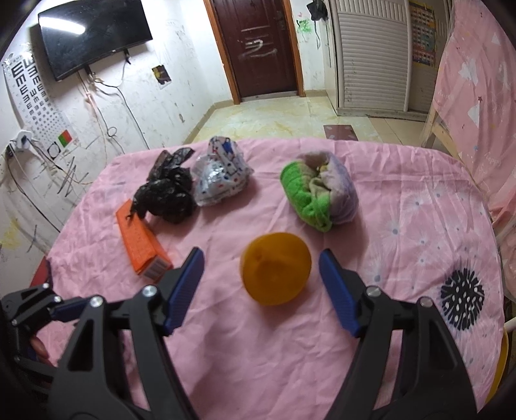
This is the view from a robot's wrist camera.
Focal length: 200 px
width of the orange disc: 3.9 cm.
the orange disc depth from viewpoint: 10.1 cm.
